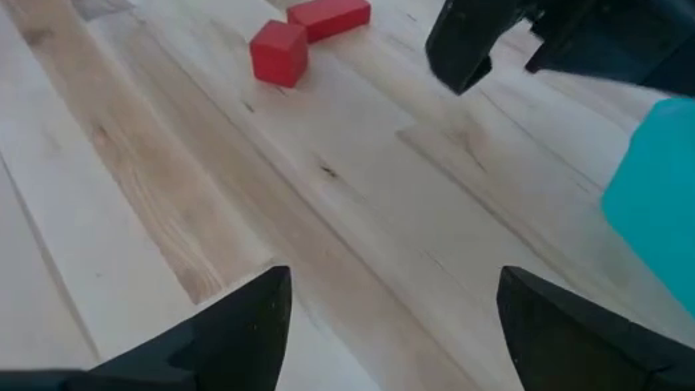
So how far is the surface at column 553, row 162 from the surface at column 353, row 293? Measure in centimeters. approximately 15.8 cm
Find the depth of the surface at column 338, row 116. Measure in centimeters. approximately 29.3 cm
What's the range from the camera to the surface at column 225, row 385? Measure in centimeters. approximately 6.7 cm
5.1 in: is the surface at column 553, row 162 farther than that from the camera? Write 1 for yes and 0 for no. 1
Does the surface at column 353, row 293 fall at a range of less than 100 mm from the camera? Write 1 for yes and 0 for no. 0
